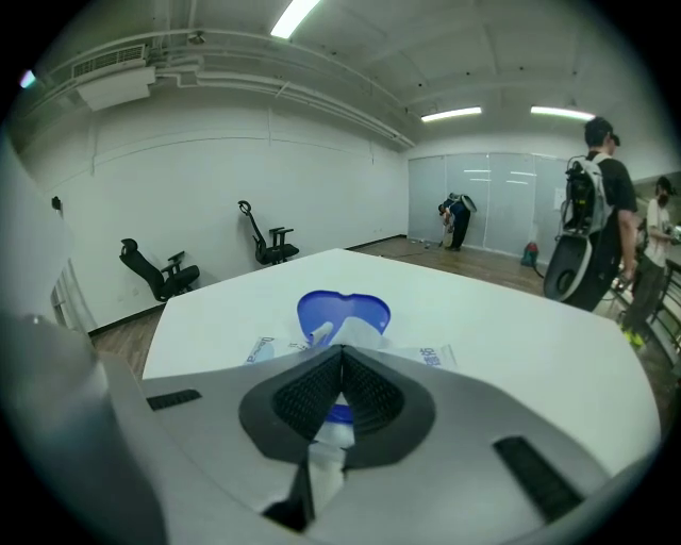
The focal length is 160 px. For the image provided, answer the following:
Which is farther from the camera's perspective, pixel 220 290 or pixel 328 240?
pixel 328 240

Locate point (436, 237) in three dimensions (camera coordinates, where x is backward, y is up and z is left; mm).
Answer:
(-3922, 840, -2522)

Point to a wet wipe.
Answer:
(355, 330)

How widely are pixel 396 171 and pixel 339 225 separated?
2.403 meters

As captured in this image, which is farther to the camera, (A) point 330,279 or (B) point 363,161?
(B) point 363,161

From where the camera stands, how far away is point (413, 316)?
0.234 meters

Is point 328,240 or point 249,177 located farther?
point 328,240

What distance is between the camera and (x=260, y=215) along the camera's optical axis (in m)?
2.140

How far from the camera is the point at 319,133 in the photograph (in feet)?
7.698

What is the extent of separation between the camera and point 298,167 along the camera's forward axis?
230.9 centimetres

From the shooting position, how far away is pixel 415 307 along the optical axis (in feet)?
0.840

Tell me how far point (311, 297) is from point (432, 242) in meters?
4.601

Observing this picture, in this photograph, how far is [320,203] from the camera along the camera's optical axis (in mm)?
2732

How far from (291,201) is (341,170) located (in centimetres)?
121.5

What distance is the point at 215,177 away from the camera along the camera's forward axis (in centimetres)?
162.4

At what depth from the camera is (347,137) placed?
2706mm

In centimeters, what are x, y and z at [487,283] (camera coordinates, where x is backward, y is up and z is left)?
(-30.0, -3.4, -33.9)

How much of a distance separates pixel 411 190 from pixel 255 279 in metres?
4.801
